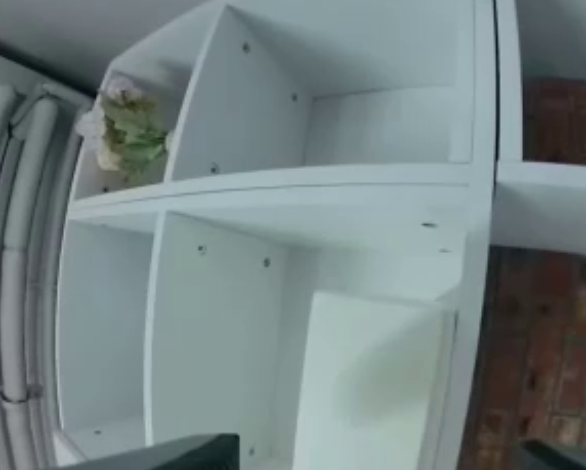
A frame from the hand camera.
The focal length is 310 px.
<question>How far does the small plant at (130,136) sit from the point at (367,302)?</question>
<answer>21.3 inches.</answer>
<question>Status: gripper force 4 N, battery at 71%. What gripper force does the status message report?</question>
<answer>4 N</answer>
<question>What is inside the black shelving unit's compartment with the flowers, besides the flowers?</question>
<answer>The shelving unit is white, not black, and only flowers are visible there.</answer>
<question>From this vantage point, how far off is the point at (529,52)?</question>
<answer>13.1 inches.</answer>
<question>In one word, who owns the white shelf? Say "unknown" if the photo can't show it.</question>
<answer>Unknown</answer>
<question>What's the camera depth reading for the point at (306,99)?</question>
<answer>23.1 inches.</answer>
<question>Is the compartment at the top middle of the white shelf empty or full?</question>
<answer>The top middle compartment looks empty.</answer>
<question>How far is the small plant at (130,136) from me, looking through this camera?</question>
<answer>20.6 inches.</answer>
